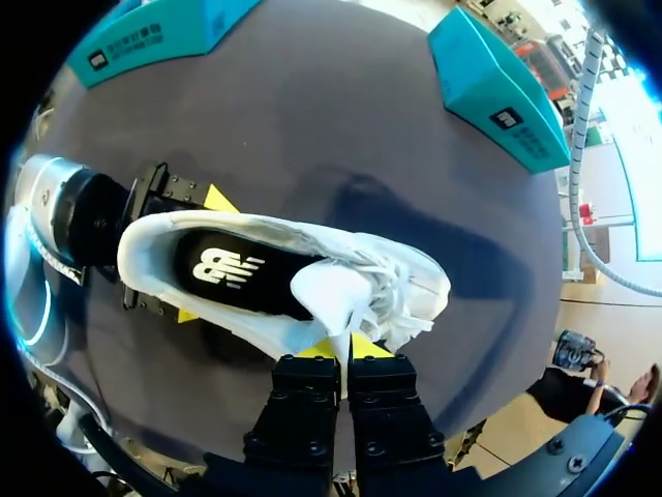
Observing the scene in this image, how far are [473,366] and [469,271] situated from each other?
177 millimetres

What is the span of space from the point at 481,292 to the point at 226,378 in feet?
1.257

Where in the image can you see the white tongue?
[329,300]

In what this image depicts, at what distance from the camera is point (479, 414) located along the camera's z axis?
32.3 centimetres

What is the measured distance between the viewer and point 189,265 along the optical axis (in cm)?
14.7

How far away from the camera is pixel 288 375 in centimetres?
7.5

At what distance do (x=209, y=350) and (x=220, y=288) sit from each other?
0.090 metres

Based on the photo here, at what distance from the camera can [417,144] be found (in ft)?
0.882

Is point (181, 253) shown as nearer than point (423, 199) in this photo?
Yes

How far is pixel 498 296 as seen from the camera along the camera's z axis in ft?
1.054

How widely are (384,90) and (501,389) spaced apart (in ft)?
2.157

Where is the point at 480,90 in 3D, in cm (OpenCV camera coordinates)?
(21.4, -26.1, 22.1)

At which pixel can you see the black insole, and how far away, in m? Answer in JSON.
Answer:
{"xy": [233, 270], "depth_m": 0.163}

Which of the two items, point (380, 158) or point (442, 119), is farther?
point (442, 119)

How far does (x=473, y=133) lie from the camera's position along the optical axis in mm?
315

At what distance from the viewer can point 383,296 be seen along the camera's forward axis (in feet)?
0.485

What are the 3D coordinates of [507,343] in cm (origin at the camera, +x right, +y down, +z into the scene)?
(34.3, 18.8, 34.0)

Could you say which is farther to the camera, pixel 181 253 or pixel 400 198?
pixel 400 198

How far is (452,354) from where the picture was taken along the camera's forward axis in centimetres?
28.4
